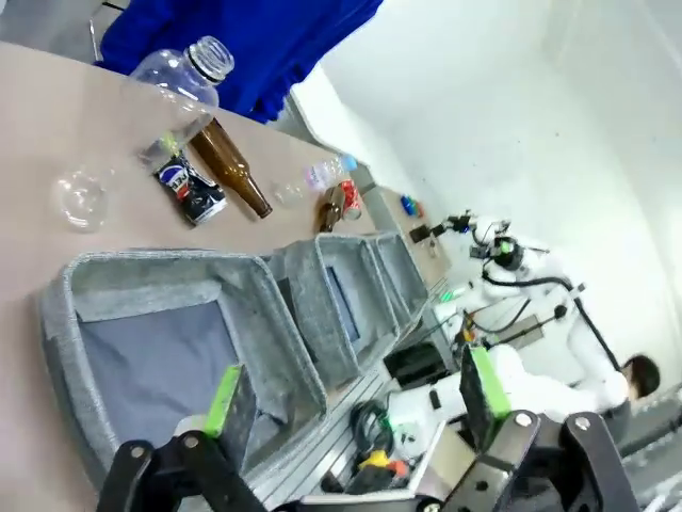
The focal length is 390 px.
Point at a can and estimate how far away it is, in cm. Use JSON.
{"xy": [352, 205], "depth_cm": 102.0}
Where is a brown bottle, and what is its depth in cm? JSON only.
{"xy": [211, 143], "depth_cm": 56.6}
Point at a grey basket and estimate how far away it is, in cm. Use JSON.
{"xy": [188, 292], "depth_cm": 42.7}
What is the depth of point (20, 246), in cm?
26.6
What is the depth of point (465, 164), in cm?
376.1
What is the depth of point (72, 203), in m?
0.34
